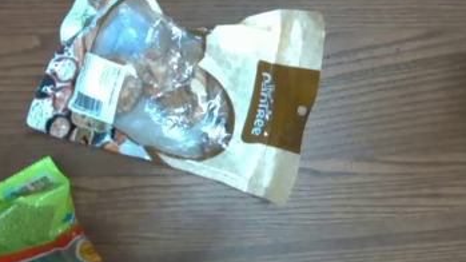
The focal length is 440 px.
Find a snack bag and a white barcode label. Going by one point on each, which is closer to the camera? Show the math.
Snack bag: pixel (12, 245), depth ≈ 30.8 cm
White barcode label: pixel (95, 91), depth ≈ 34.0 cm
Depths: 30.8 < 34.0
Closer: snack bag
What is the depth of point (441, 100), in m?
0.42
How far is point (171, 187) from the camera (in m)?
0.38
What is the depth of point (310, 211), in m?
0.40
